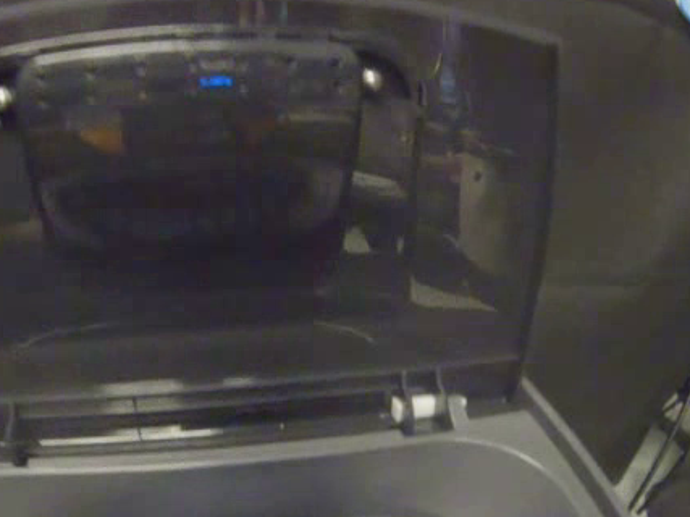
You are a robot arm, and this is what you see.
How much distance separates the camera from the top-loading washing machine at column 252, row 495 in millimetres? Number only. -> 235
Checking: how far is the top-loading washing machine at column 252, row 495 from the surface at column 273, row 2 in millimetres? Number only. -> 263
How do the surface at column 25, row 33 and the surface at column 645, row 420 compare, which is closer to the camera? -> surface at column 25, row 33
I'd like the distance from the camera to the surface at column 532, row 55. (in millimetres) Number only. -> 239
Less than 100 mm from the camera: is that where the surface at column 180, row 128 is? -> No.
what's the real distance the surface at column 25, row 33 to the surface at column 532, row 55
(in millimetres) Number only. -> 230
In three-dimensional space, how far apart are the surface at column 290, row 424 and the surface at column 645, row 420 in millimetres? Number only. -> 799
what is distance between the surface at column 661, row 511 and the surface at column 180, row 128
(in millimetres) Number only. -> 1639
